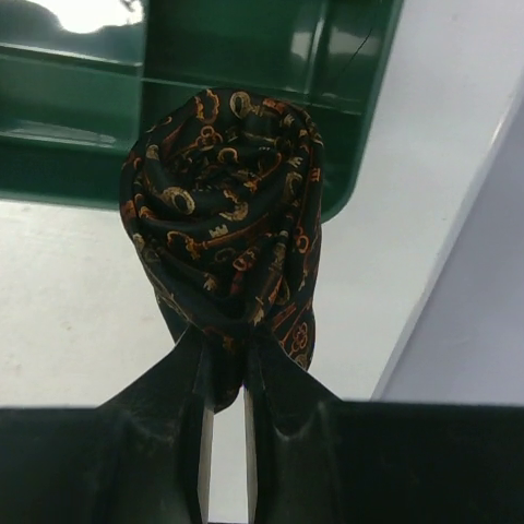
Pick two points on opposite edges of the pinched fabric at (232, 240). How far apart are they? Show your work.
Physical span ~ 5.1 cm
Edges: (149, 277), (320, 202)
Span in pixels = sqrt((320 - 149)**2 + (277 - 202)**2) = 187 px
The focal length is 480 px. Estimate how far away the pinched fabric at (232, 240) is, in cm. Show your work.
Distance from the camera = focal length * physical span / span in pixels = 480 * 5.1 / 187 = 13.1 cm
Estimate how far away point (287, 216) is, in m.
0.131
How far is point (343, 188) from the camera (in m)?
0.283
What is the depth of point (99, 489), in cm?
3.3
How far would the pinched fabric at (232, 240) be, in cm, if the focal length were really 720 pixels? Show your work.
Distance from the camera = focal length * physical span / span in pixels = 720 * 5.1 / 187 = 19.6 cm
